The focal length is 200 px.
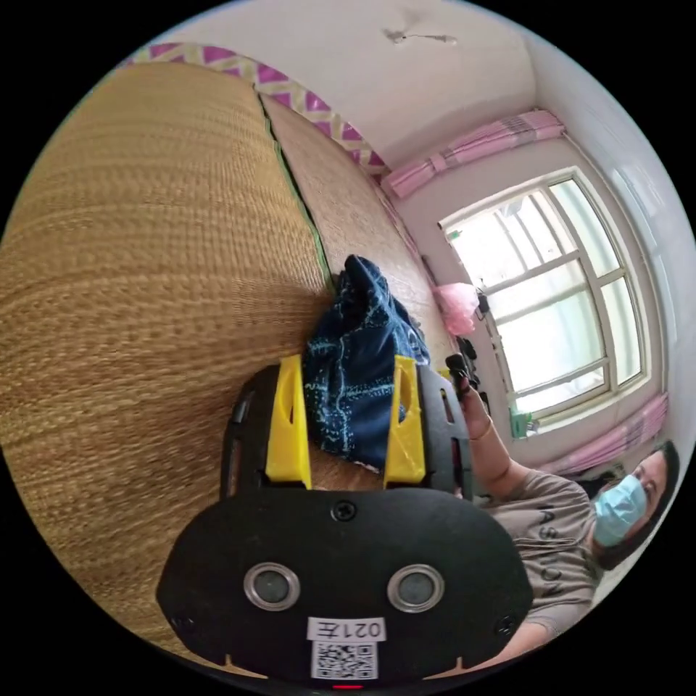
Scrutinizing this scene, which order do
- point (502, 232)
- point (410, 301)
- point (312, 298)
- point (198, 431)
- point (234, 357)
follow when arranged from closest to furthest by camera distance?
point (198, 431), point (234, 357), point (312, 298), point (410, 301), point (502, 232)

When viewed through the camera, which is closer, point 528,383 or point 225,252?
point 225,252

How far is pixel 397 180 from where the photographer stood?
142.9cm

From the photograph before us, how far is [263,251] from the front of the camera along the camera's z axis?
0.645ft

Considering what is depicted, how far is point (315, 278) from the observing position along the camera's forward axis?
0.259 m

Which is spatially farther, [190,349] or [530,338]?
[530,338]

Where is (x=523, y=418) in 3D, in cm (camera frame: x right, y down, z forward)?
(158.0, 59.4, 140.9)

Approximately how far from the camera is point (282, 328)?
7.48 inches

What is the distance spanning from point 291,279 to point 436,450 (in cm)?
22.1

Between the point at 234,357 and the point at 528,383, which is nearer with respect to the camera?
the point at 234,357

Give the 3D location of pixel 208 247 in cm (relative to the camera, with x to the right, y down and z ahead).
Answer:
(-12.9, -9.5, 14.1)

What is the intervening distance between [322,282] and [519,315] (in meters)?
1.994

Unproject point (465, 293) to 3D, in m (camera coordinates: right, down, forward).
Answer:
(0.699, -0.365, 1.100)

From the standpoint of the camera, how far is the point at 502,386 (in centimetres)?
155.1

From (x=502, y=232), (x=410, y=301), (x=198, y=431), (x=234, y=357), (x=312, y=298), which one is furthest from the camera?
(x=502, y=232)

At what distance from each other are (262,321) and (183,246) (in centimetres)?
10.0

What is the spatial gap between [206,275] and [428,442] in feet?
0.628

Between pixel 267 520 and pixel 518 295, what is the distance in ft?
7.026

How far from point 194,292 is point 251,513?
15.5cm

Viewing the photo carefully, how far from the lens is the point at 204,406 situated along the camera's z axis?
0.113 metres

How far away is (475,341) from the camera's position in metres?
1.589

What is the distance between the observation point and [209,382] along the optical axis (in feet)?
0.396

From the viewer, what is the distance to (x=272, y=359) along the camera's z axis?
6.67 inches
